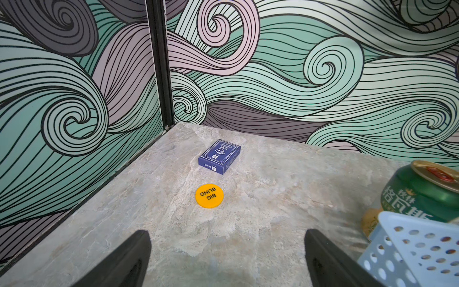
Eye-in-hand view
The lateral offset of the green gold-topped can from the gripper fingertips is 21 cm to the right.
The lateral offset of the yellow disc from the gripper fingertips is 3 cm to the left.
Along the gripper's pointing direction, the green gold-topped can lies ahead of the fingertips by 7 cm.
In the pointing direction, the distance still to close between the jaws and the yellow disc is 15 cm.
